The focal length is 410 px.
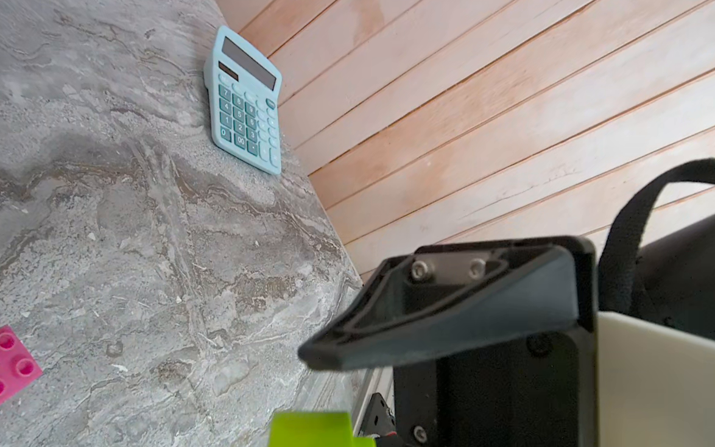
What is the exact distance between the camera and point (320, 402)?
46.4 centimetres

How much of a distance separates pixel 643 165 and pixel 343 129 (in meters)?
0.42

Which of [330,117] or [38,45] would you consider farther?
[330,117]

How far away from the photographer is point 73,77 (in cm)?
34.6

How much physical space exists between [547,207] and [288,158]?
39.5 centimetres

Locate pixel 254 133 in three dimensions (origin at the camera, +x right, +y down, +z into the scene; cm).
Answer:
(-13.2, -10.4, 52.7)

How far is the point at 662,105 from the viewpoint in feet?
1.90

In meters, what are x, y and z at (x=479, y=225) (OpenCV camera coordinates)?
(0.193, 0.007, 0.685)

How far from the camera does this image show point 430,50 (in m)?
0.62

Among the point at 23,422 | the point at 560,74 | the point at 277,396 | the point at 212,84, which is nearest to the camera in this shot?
the point at 23,422

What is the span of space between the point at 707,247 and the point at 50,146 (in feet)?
1.31

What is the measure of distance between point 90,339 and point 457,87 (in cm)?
54.8

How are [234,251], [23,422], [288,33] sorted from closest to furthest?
[23,422], [234,251], [288,33]

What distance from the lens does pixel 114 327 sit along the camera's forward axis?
288 millimetres

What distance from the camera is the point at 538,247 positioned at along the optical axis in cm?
12.4

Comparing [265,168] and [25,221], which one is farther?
[265,168]

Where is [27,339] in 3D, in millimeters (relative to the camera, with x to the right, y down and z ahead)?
(-209, 68, 236)

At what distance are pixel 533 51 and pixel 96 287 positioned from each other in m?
0.58

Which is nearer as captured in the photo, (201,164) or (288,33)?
(201,164)

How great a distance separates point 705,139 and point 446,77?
33.6cm

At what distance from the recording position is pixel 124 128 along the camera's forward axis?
14.61 inches

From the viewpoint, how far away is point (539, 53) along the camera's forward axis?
59.3 cm

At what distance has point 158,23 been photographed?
0.47 metres
